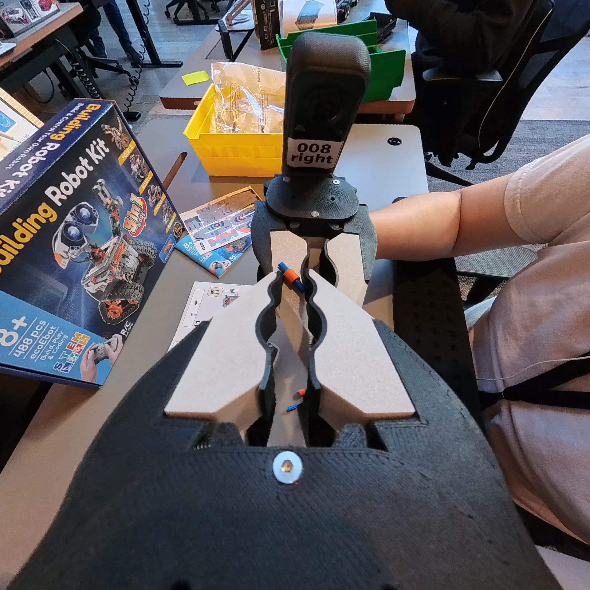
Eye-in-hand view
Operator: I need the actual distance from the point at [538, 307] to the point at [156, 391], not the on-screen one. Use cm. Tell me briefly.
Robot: approx 37.8 cm
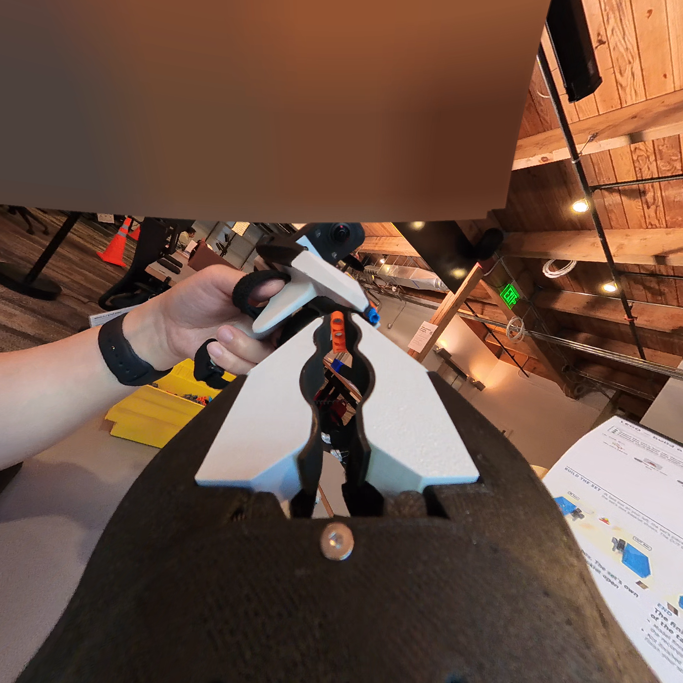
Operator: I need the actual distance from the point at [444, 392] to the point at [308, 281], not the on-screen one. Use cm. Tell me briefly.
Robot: approx 10.7 cm
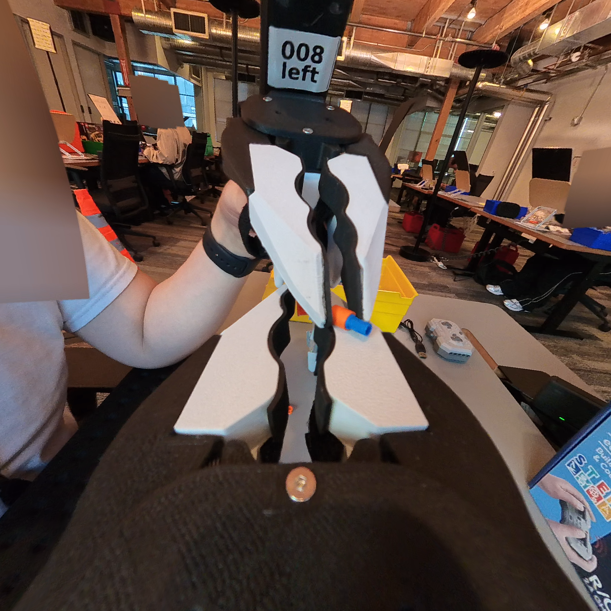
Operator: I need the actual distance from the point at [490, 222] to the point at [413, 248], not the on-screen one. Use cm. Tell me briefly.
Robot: approx 97.0 cm
